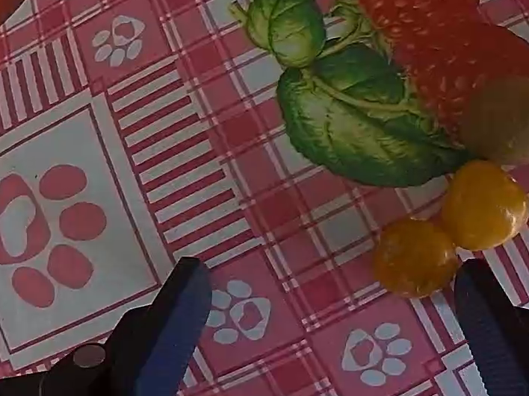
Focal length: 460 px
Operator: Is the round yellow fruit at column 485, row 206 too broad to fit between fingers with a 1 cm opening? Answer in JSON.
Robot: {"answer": true}
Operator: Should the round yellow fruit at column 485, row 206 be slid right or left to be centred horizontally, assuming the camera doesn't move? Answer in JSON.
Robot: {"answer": "left"}
